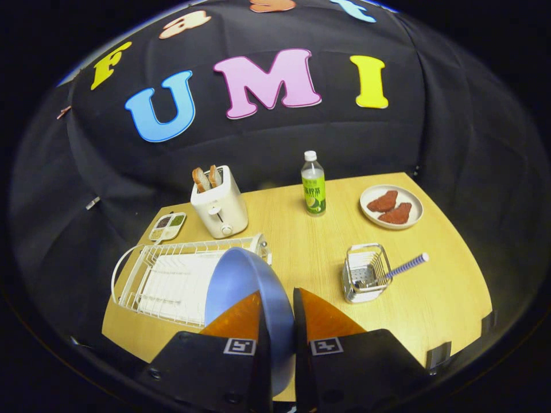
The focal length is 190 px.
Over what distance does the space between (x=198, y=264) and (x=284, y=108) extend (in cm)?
63.2

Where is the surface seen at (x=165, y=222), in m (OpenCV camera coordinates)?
(-0.431, 0.068, 0.645)

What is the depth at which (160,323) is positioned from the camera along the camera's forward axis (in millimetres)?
319

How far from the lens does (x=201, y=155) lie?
66.7cm

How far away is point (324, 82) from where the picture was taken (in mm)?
513

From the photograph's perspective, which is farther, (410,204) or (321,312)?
(410,204)

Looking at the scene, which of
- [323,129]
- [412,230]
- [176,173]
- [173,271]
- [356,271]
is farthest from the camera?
[176,173]

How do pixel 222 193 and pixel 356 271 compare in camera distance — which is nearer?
pixel 356 271

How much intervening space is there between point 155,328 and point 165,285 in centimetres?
15.3

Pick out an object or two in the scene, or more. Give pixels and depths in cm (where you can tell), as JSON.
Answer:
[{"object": "small seasoning tray", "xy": [167, 226], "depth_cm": 62.3}, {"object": "purple striped handle", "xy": [406, 266]}, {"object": "blue plate", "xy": [243, 281]}, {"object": "wooden table", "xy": [429, 304], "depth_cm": 23.1}, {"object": "small metal wire basket", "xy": [365, 274]}, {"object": "green-labelled bottle", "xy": [313, 183], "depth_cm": 46.7}]

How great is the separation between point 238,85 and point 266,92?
10.2 centimetres

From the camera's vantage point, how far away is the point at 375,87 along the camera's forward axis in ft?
1.689

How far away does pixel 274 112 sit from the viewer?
58.2 cm

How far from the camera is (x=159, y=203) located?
2.653 ft

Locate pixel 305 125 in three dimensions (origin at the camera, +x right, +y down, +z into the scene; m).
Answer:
(0.106, -0.339, 0.623)

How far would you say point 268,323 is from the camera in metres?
0.085

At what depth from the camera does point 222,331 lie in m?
0.074

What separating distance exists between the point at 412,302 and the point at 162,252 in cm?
70.6
